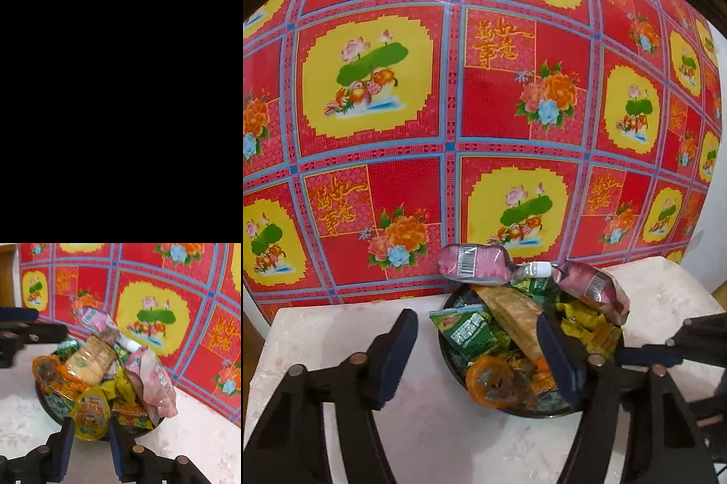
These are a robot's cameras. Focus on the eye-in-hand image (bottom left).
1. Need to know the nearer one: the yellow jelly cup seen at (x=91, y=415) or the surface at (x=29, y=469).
surface at (x=29, y=469)
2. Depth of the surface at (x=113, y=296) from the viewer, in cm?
23.0
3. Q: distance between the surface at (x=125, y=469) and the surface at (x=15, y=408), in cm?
14.5
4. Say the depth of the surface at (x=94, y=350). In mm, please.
174
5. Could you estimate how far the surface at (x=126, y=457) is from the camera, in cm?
7.1
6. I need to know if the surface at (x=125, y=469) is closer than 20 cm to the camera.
Yep
